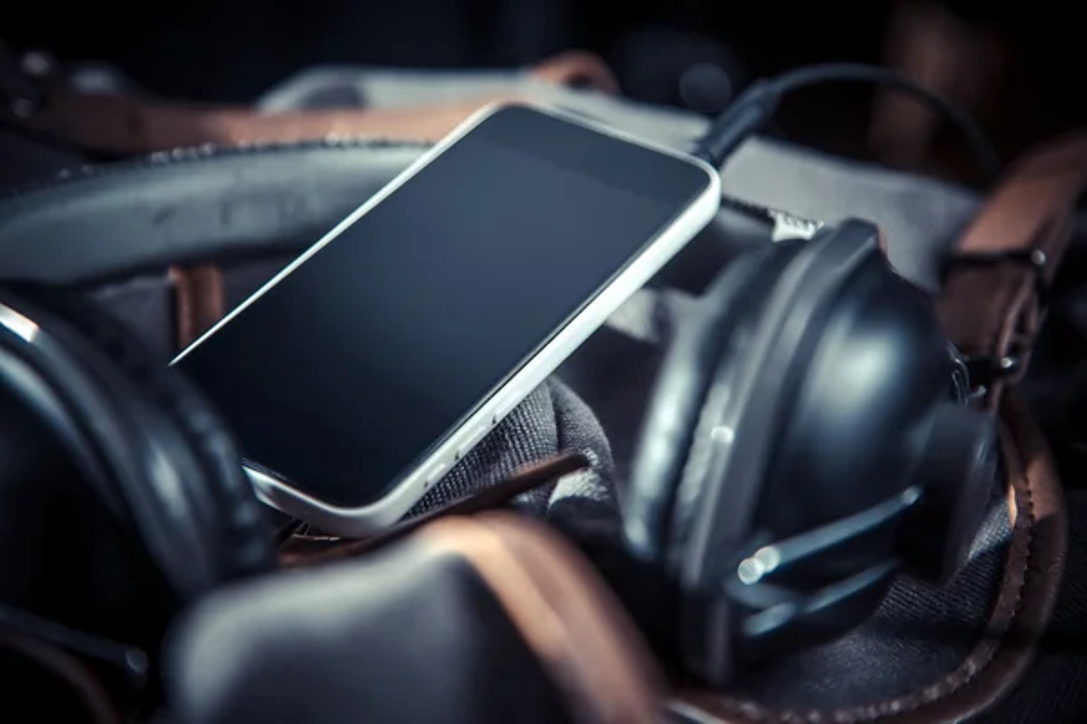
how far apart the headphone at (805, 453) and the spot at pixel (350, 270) It comes to 14.9 centimetres.
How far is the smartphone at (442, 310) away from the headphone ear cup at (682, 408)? I get 10.7 centimetres.
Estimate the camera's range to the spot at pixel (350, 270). 44.8 centimetres, roughly.
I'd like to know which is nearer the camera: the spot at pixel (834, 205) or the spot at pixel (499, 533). The spot at pixel (499, 533) is nearer the lens.
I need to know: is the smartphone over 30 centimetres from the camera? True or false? true
